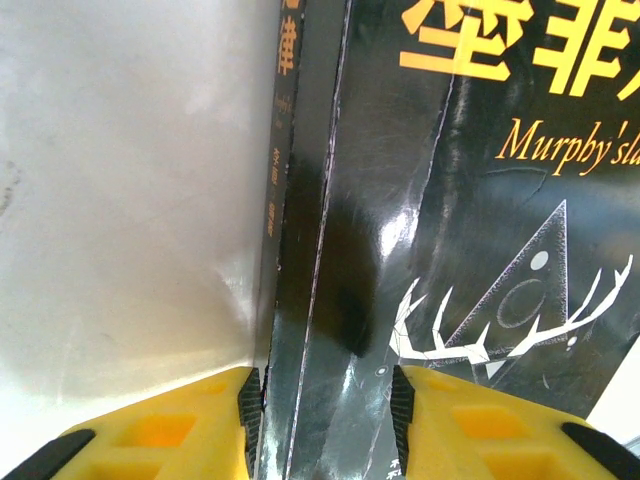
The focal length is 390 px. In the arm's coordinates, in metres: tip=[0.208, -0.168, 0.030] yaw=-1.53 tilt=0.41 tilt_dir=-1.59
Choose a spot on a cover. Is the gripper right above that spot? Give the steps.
Cover: pixel (480, 201)
Going straight down, the gripper lands at: (327, 385)
Error right in the image ≈ 0.035 m
Error up in the image ≈ 0.042 m
Image right, in the arm's axes = (cos(yaw), sin(yaw)) = (cos(-1.53), sin(-1.53)) = (0.041, -0.999)
Image up, in the arm's axes = (-sin(yaw), cos(yaw)) = (0.999, 0.041)
Move = error right × image right + error up × image up = 0.035 × (0.041, -0.999) + 0.042 × (0.999, 0.041) = (0.043, -0.033) m
Target = tip + move = (0.208, -0.168) + (0.043, -0.033) = (0.251, -0.201) m
Distance to move = √(0.043² + (-0.033)²) = 0.054 m
Lined up (within 0.02 m)? 0.054 ≥ 0.02, so no
